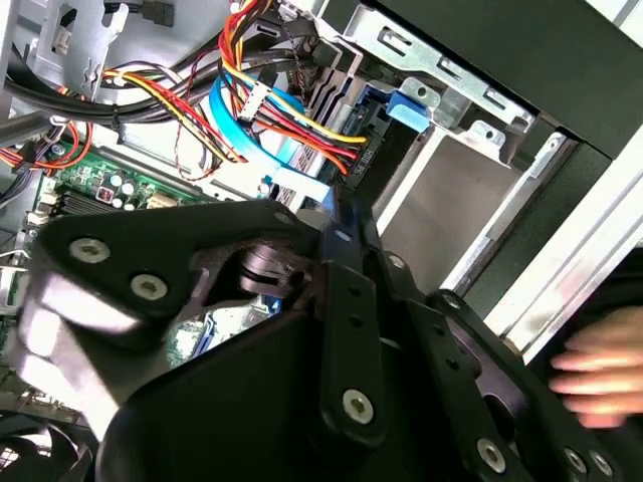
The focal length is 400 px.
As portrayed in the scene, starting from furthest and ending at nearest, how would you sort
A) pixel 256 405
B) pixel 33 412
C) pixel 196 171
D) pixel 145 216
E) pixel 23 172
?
pixel 33 412 > pixel 196 171 > pixel 23 172 > pixel 145 216 > pixel 256 405

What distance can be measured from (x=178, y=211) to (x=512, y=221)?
0.467ft

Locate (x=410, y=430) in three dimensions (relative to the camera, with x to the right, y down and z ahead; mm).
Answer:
(17, 36, 74)

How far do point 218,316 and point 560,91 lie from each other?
1.004 ft

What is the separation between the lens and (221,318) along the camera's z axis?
1.183ft

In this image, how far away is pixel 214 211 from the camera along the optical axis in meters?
0.100

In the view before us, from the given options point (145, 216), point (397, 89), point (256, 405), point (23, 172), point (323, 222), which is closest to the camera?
point (256, 405)

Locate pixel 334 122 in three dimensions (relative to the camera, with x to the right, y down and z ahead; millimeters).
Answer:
(6, -50, 169)

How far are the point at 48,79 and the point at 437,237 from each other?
9.69 inches

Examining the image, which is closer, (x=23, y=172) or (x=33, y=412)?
(x=23, y=172)

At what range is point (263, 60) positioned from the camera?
22.1cm

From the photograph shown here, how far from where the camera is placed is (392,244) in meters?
0.302

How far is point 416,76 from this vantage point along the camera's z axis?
0.154 meters

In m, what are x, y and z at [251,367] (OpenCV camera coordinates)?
(-0.013, 0.023, 0.073)

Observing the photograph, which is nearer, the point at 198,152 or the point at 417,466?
the point at 417,466

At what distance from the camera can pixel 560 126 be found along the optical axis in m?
0.154

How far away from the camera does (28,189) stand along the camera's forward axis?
11.46 inches

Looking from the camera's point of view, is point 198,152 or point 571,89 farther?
point 198,152

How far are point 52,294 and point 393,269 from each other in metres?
0.087

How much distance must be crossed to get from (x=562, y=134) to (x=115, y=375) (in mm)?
175

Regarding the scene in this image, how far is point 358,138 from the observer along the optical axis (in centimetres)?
15.8

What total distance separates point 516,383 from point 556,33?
0.394 ft

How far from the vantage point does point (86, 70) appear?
0.224 m
